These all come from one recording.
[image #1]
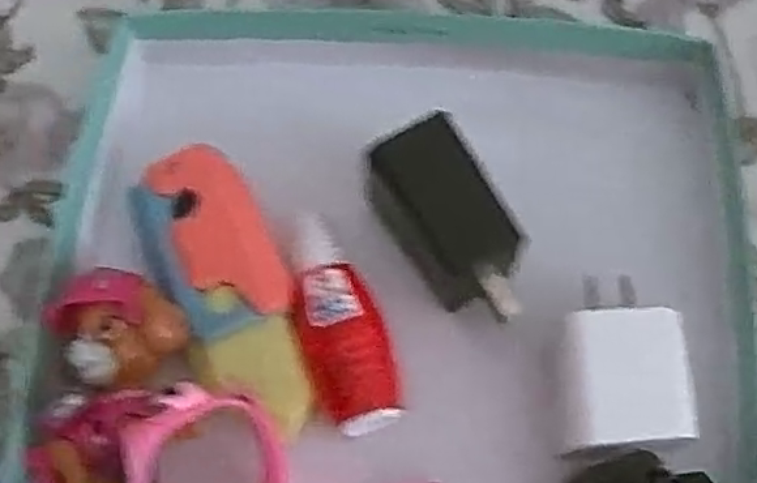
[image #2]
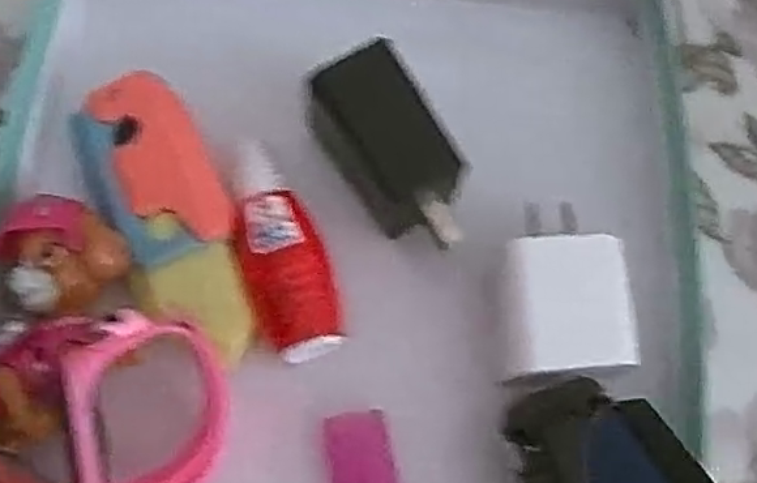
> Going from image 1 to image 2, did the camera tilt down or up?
down
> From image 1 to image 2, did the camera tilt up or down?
down
